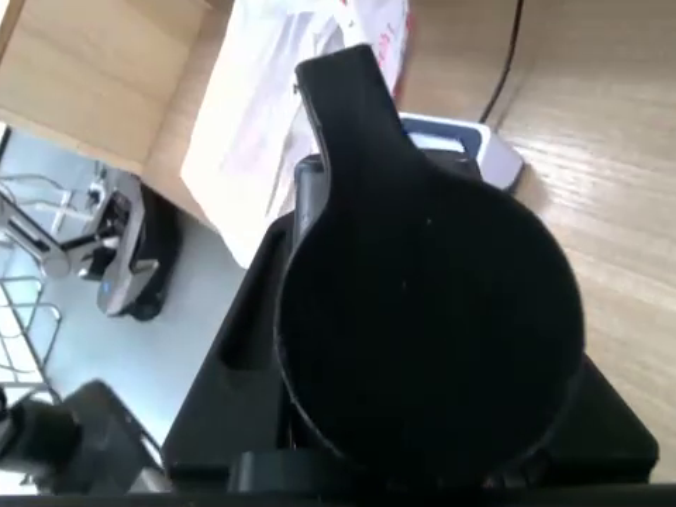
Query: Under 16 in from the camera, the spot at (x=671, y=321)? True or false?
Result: True.
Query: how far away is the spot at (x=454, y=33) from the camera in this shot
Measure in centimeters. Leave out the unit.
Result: 46.7
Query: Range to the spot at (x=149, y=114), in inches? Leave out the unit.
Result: 31.3
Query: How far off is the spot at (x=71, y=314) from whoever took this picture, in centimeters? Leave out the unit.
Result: 261.0
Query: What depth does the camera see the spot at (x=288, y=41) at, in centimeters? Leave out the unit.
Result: 54.4
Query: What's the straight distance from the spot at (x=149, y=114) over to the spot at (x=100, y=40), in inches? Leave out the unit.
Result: 5.3
